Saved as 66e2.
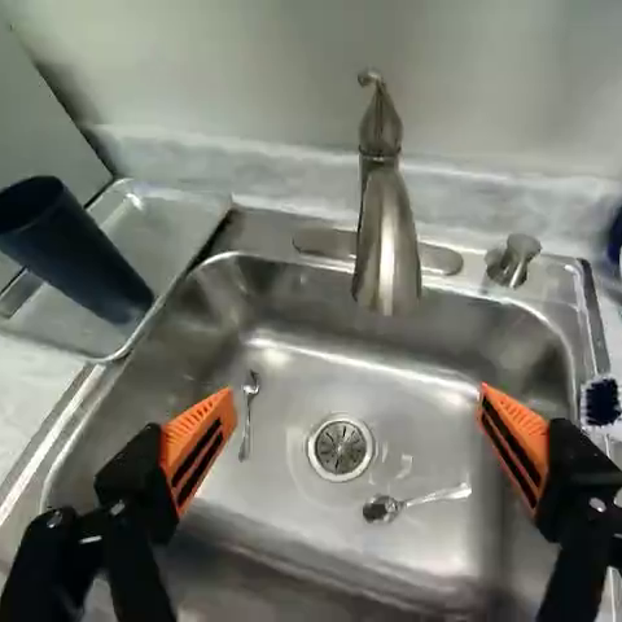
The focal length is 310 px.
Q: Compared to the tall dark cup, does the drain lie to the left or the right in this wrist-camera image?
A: right
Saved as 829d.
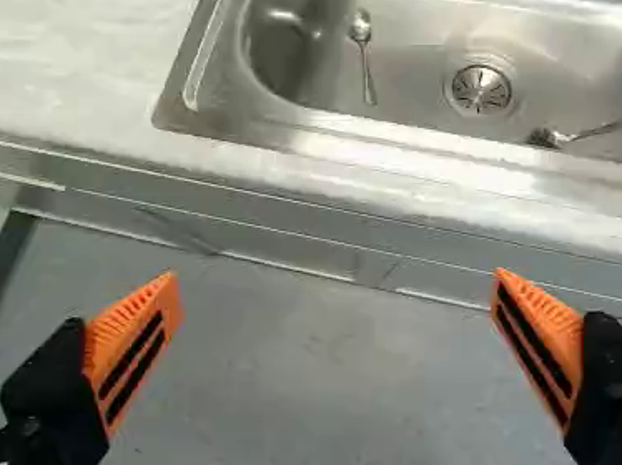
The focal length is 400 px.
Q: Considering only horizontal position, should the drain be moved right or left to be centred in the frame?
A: left
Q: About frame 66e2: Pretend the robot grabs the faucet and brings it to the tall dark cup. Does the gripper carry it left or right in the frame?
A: left
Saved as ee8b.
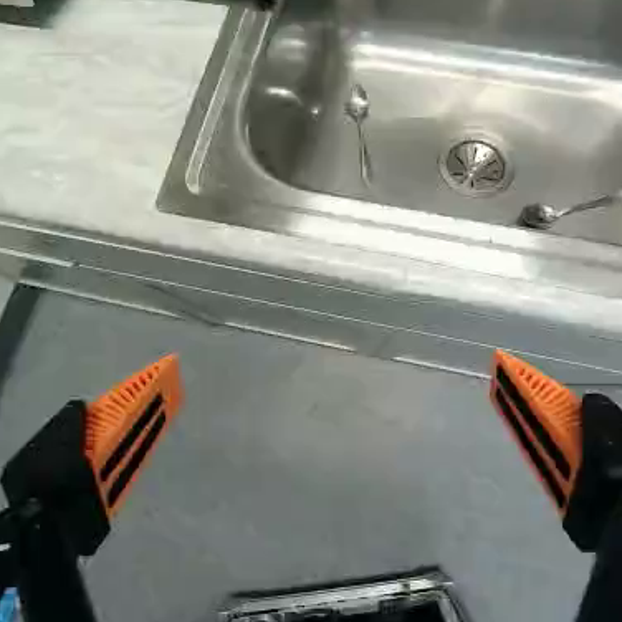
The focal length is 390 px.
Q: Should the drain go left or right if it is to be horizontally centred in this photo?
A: left
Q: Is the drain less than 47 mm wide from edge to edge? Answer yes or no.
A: no
